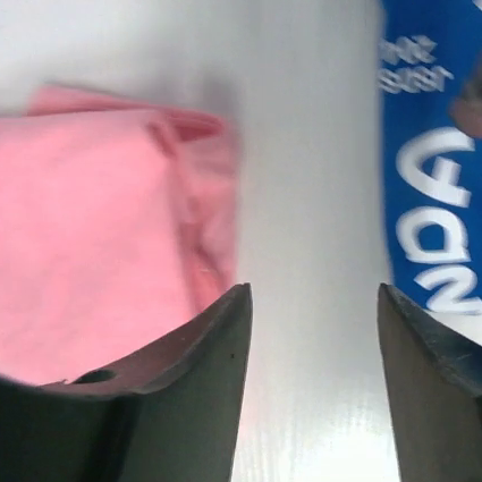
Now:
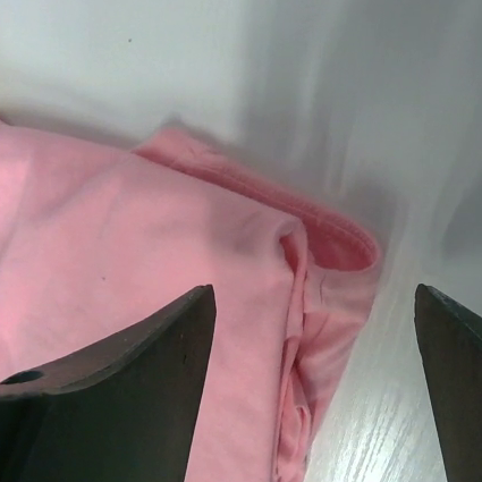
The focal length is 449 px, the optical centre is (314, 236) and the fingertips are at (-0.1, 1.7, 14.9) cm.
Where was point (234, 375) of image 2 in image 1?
[149, 266]
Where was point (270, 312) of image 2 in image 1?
[160, 199]
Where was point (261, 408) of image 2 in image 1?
[178, 287]
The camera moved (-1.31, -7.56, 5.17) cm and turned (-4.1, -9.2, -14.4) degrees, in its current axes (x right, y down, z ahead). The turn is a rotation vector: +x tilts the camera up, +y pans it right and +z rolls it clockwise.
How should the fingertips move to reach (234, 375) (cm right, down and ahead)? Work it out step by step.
Same point in image 1: (149, 266)
Lens distortion: small
Without the rotation = (149, 266) rotated by (4.1, 9.2, 14.4) degrees = (228, 202)
Disparity in y = 202 - 375 = -173 px
Pixels from centre = 202 - 236 = -34 px
Depth = (focal length * move down - pixels from centre * move ahead) / disparity = (449 * (-7.56) - (-34) * 5.17) / (-173) = (-3394.44 - (-175.78)) / (-173) = -3218.66 / (-173) = 18.6 cm
Right of the camera = (x - centre x) * depth / focal length = (234 - 314) * 18.6 / 449 = -3.3 cm
Down from the camera = (y - centre y) * depth / focal length = (375 - 236) * 18.6 / 449 = 5.8 cm
From the fingertips = (right, down, depth) - fingertips = (-3.3, 5.8, 18.6) - (-0.1, 1.7, 14.9) = (-3.2, 4.1, 3.7) cm
Is that point where the fingertips would close? no
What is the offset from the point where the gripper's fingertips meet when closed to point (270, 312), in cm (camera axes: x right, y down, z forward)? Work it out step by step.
Same point in image 1: (160, 199)
Lens distortion: small
Without the rotation = (160, 199) rotated by (4.1, 9.2, 14.4) degrees = (252, 141)
Disparity in y = 141 - 312 = -171 px
Pixels from centre = 141 - 236 = -95 px
Depth = (focal length * move down - pixels from centre * move ahead) / disparity = (449 * (-7.56) - (-95) * 5.17) / (-171) = (-3394.44 - (-491.15)) / (-171) = -2903.29 / (-171) = 17.0 cm
Right of the camera = (x - centre x) * depth / focal length = (270 - 314) * 17.0 / 449 = -1.7 cm
Down from the camera = (y - centre y) * depth / focal length = (312 - 236) * 17.0 / 449 = 2.9 cm
From the fingertips = (right, down, depth) - fingertips = (-1.7, 2.9, 17.0) - (-0.1, 1.7, 14.9) = (-1.6, 1.2, 2.1) cm
Is that point where the fingertips would close? no
